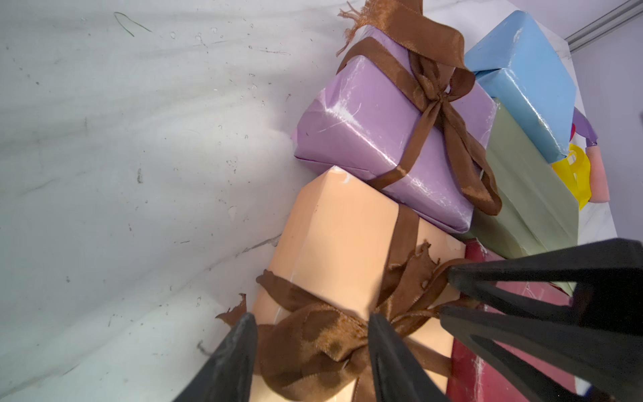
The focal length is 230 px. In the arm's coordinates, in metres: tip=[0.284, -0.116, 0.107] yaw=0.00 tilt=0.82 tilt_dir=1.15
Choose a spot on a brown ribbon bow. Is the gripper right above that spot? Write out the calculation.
Brown ribbon bow: pixel (313, 334)
Where the gripper would land: (301, 316)
Error right in the picture ≈ 0.006 m
Error up in the picture ≈ -0.008 m
Picture right, in the arm's axes = (cos(yaw), sin(yaw)) = (cos(0.00), sin(0.00)) = (1.000, 0.000)
Picture up, in the arm's axes = (-sin(yaw), cos(yaw)) = (0.000, 1.000)
Move = error right * picture right + error up * picture up = 0.006 * (1.000, 0.000) + (-0.008) * (0.000, 1.000) = (0.006, -0.008) m
New position = tip + move = (0.284, -0.116) + (0.006, -0.008) = (0.290, -0.124) m
Distance to move = sqrt(0.006^2 + (-0.008)^2) = 0.010 m
Lined up (within 0.02 m)? 0.010 < 0.02, so yes
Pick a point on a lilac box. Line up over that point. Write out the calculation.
Lilac box: pixel (375, 139)
Where the gripper would land: (301, 316)
Error right in the picture ≈ 0.044 m
Error up in the picture ≈ 0.094 m
Picture right, in the arm's axes = (cos(yaw), sin(yaw)) = (cos(0.00), sin(0.00)) = (1.000, 0.000)
Picture up, in the arm's axes = (-sin(yaw), cos(yaw)) = (0.000, 1.000)
Move = error right * picture right + error up * picture up = 0.044 * (1.000, 0.000) + 0.094 * (0.000, 1.000) = (0.044, 0.094) m
New position = tip + move = (0.284, -0.116) + (0.044, 0.094) = (0.328, -0.022) m
Distance to move = sqrt(0.044^2 + 0.094^2) = 0.104 m
Lined up to begin with (within 0.02 m)? 0.104 >= 0.02, so no
